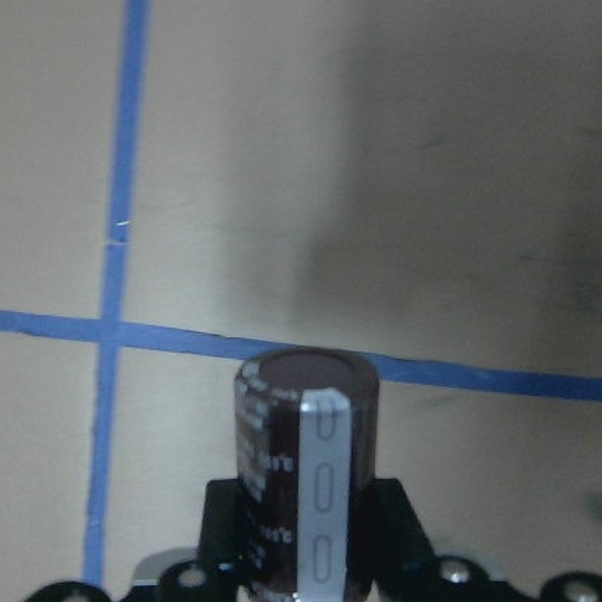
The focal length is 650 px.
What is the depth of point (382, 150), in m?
0.250
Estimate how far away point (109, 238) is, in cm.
26.6
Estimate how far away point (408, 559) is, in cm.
12.1
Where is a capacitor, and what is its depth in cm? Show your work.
Pixel: (305, 401)
Endpoints: (241, 484), (371, 484)
Apparent size = 371 - 241 = 130 px
Real size ~ 2.8 cm
Depth = focal length * real size / apparent size = 650 * 2.8 / 130 = 14.0 cm
